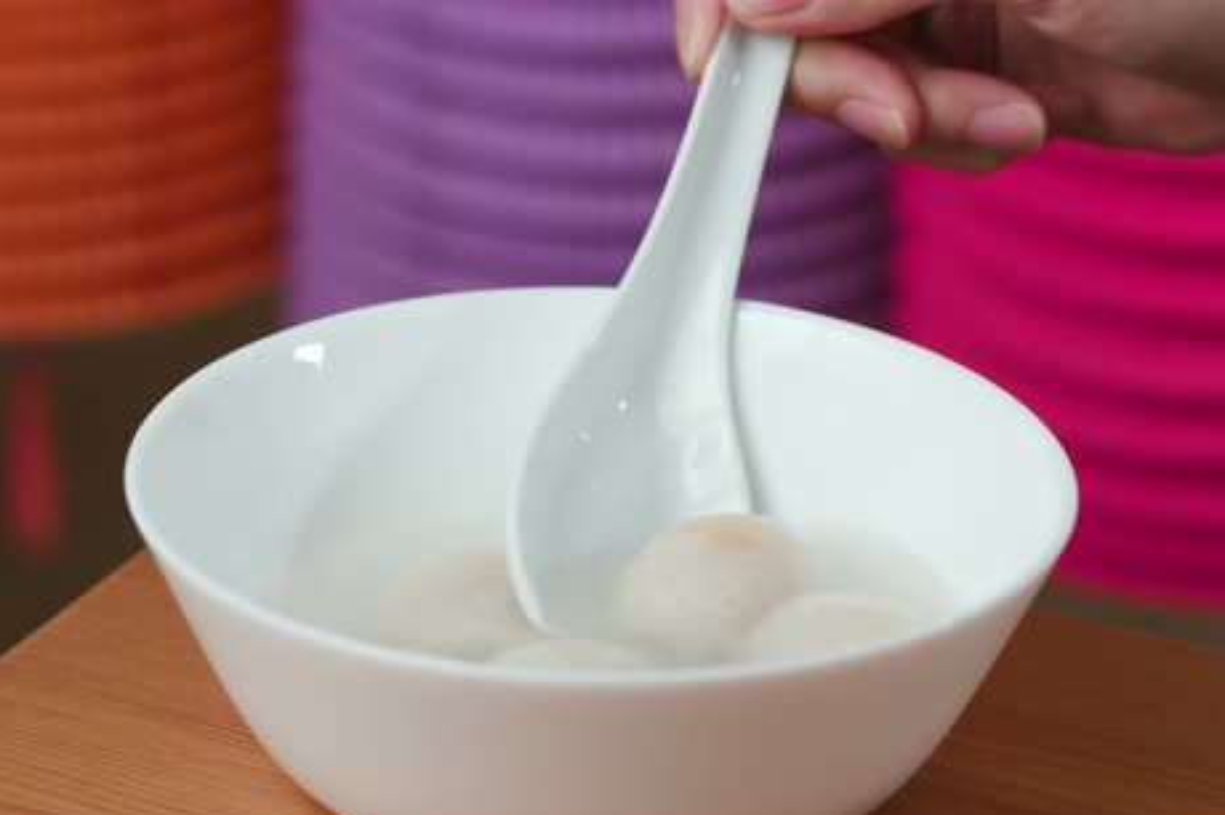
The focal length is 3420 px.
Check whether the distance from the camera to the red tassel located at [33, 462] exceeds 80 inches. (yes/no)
No
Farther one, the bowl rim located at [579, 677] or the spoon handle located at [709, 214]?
The spoon handle
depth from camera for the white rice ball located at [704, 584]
51.5 centimetres
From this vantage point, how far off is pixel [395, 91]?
81.4 centimetres
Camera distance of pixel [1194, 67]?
64.0 centimetres
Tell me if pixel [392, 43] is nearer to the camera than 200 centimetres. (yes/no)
Yes
